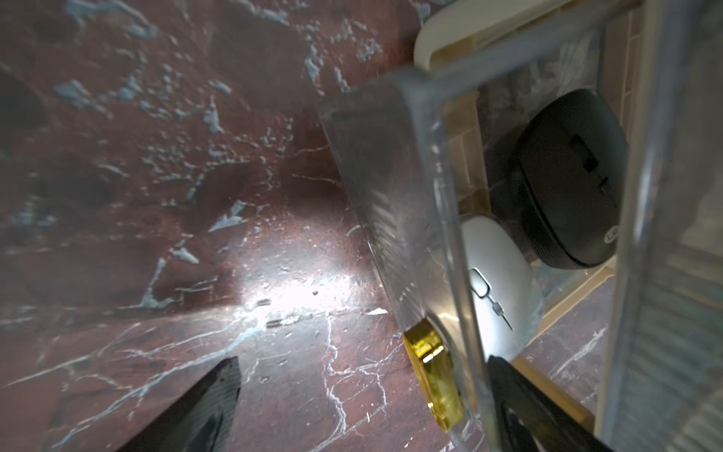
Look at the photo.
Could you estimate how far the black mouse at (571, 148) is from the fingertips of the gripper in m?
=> 0.142 m.
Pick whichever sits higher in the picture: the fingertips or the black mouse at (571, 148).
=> The black mouse at (571, 148).
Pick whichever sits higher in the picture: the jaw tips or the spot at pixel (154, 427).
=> The jaw tips.
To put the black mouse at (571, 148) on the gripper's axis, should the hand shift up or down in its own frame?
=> Up.
